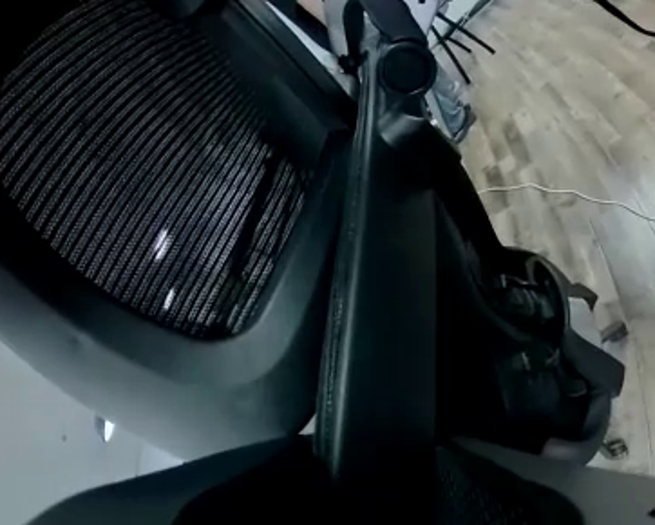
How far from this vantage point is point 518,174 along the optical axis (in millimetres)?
1158

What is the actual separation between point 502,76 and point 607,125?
102.5 centimetres

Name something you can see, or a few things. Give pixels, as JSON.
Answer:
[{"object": "mesh", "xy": [143, 183]}]

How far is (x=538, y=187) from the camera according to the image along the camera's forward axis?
102.9 cm

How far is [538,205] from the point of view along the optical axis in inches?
39.40

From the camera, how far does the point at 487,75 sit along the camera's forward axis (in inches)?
65.90

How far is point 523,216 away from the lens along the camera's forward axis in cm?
105.8

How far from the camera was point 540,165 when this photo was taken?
3.458 ft

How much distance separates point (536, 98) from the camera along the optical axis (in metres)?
1.188

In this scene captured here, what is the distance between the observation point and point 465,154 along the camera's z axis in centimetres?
159.3

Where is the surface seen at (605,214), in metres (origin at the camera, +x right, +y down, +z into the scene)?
(1.016, -0.222, 0.709)

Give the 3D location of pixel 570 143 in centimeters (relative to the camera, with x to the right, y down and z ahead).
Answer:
(107.9, -59.6, 92.4)

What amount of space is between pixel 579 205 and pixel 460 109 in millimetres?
1136
